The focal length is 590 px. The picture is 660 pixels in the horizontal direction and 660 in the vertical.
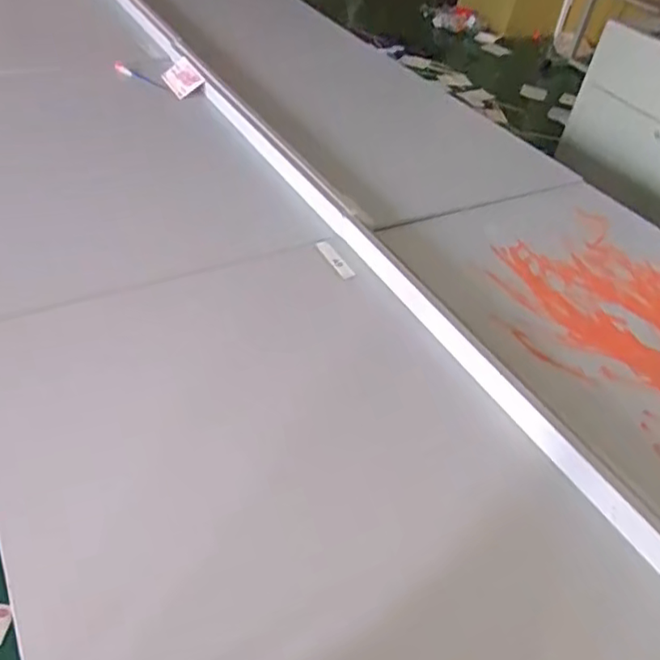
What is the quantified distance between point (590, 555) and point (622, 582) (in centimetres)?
3.8

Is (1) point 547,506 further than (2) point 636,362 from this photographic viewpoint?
No

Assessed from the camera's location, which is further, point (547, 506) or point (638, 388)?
point (638, 388)

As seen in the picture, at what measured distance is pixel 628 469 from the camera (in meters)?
0.735

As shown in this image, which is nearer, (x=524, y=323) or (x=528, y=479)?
(x=528, y=479)

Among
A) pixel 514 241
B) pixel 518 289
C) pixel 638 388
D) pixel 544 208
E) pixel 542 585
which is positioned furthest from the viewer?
pixel 544 208

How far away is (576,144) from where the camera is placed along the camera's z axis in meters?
1.680

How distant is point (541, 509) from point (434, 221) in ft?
1.950

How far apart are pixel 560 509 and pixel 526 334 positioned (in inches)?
11.96

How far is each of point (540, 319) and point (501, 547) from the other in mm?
405

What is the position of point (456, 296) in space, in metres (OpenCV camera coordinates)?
(0.200, -0.053, 0.939)

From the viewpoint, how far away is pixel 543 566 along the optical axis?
0.636 meters

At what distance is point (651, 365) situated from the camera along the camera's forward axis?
2.863ft

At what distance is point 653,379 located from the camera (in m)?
0.854

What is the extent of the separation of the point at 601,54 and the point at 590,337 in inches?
42.72

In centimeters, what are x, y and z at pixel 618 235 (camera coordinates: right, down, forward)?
(54.2, -17.7, 111.6)

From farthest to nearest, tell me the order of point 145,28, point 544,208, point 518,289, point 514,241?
point 145,28 > point 544,208 > point 514,241 > point 518,289

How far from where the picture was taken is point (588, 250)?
108.8 centimetres

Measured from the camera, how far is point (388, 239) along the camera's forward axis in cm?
104.2

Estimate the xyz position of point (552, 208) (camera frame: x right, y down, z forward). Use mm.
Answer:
(450, -246, 1198)

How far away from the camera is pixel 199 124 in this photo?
138.5 cm

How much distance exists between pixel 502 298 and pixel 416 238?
19.7 cm

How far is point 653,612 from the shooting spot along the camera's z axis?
602 mm
